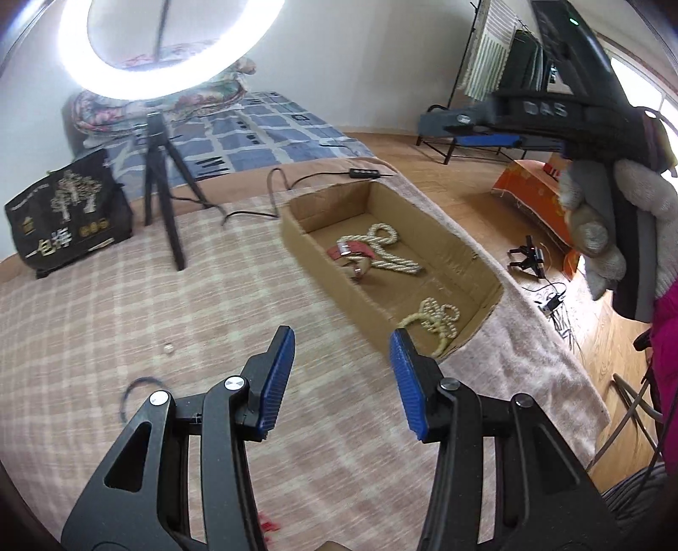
Measured from the camera, the red watch @ (351, 251) is 0.271 m away.
In this photo, of the spot at pixel (527, 95) and the checked blanket @ (127, 305), the more distant one is the checked blanket @ (127, 305).
The distance separating the checked blanket @ (127, 305) and the red watch @ (351, 251) is roughly 0.275 m.
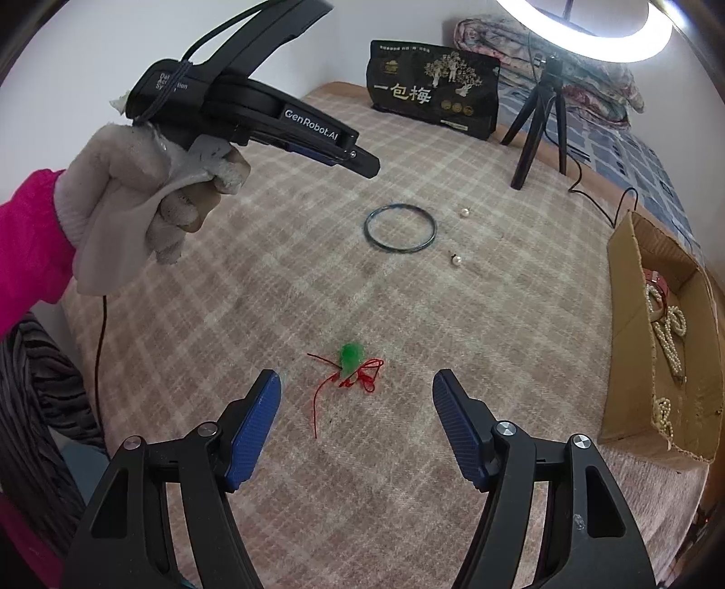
Measured from the camera, the green pendant @ (351, 356) is 0.190 m away.
In this photo, of the spot at pixel (548, 139) and the pale glove @ (135, 194), the more distant one is the spot at pixel (548, 139).
The distance separating the green pendant @ (351, 356) and the pale glove @ (135, 194) is roughly 0.170 m.
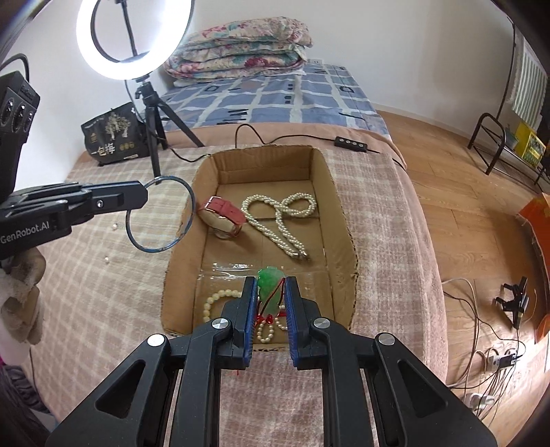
Measured from the camera, the checked blanket @ (103, 292) is 0.231 m away.
In this photo, of the cardboard box @ (341, 221) and the green jade pendant @ (270, 285), the more distant one is the cardboard box.
The distance separating the checked blanket @ (103, 292) and the green jade pendant @ (270, 285) is roughly 0.281 m.
